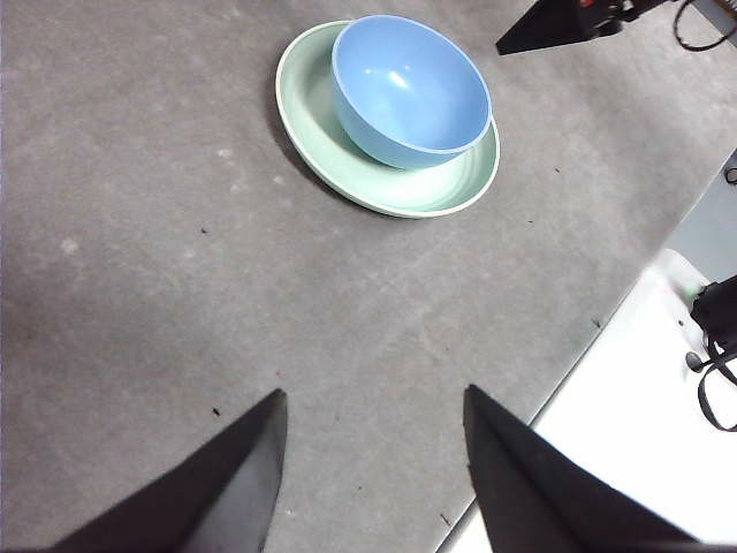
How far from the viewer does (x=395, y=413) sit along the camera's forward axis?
1.155 ft

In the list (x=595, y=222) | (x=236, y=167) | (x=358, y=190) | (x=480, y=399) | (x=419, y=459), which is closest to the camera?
(x=480, y=399)

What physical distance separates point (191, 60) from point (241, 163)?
0.329 feet

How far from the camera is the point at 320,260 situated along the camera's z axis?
380mm

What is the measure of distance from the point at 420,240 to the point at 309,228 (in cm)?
9.3

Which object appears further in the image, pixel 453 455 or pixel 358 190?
pixel 358 190

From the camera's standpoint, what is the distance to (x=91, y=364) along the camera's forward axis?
0.30 m

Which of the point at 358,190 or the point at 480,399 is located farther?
the point at 358,190

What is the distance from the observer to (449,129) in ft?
1.47

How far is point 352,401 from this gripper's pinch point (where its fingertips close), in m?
0.23

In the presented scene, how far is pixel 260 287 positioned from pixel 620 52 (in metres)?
0.58

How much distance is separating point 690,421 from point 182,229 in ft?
1.43

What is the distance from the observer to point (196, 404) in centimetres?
30.8

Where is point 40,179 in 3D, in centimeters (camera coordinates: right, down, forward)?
(-21.1, -6.2, 33.0)

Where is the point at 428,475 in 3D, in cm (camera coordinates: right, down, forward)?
(3.4, 13.0, 34.3)

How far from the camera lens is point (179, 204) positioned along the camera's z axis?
14.04 inches

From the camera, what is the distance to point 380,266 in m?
0.40

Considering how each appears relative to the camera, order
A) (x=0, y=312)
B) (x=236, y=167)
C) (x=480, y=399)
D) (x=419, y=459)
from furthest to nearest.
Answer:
(x=236, y=167)
(x=419, y=459)
(x=0, y=312)
(x=480, y=399)

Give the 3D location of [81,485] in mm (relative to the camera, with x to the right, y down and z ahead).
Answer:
(-154, 108, 273)

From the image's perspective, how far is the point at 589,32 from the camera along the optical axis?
45.3 centimetres

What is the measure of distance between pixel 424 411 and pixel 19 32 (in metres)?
0.39

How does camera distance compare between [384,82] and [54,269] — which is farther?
[384,82]

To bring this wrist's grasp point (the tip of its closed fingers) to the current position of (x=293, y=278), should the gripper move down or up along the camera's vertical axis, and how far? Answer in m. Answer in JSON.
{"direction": "up", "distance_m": 0.029}

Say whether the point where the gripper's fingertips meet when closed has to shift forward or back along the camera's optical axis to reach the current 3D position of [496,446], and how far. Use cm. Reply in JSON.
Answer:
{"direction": "back", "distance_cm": 2.9}

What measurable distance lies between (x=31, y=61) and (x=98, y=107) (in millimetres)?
56

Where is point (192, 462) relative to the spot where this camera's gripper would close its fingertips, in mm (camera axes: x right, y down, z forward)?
(-32, 2, -35)

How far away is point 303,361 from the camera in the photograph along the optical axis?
1.127 ft
